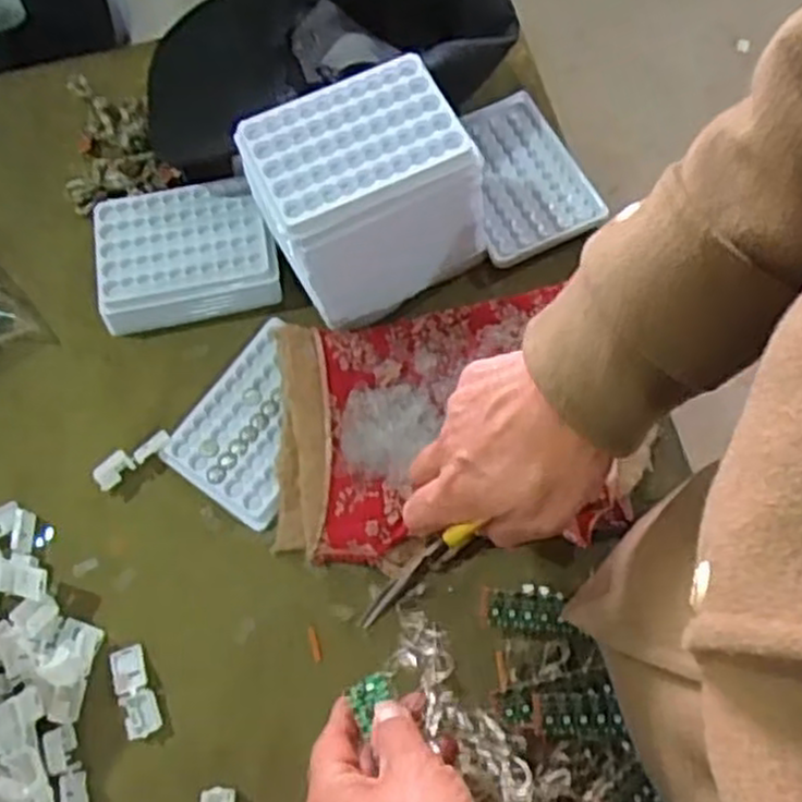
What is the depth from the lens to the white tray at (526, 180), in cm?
64.2
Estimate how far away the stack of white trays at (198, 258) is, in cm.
61.6
